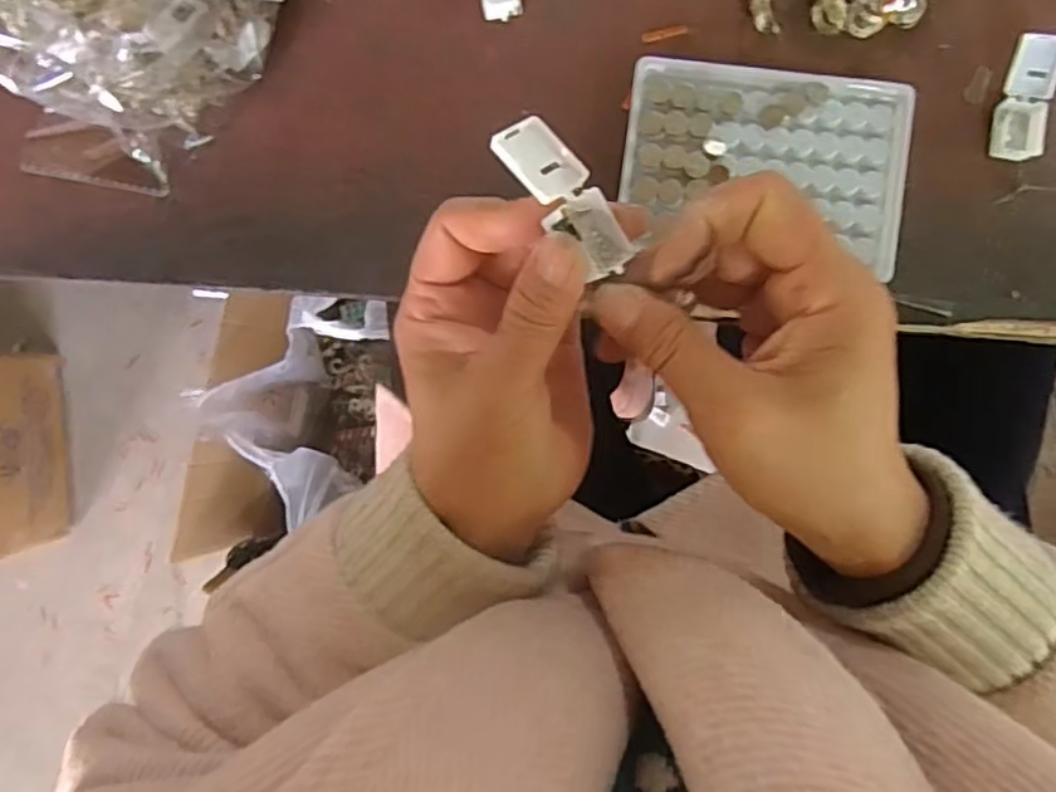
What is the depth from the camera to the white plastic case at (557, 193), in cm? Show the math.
Opposite edges: (513, 124), (618, 275)
True span parallel to the image plane ≈ 5.8 cm
Span in pixels = sqrt((618 - 513)^2 + (275 - 124)^2) = 184 px
Focal length ≈ 750 px
Depth = focal length * true span / span in pixels = 750 * 5.8 / 184 = 23.6 cm
